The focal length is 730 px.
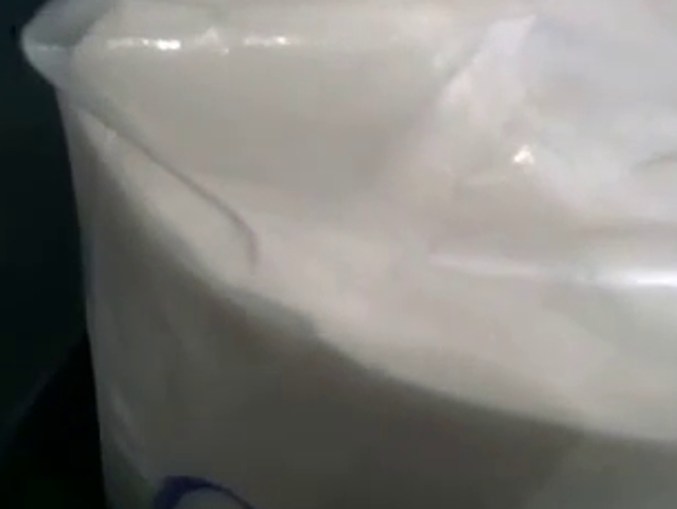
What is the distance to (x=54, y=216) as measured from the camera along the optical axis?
1.023ft

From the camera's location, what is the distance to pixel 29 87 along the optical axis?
393 mm

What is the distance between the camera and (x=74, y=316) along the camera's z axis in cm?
27.0

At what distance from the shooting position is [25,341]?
259mm
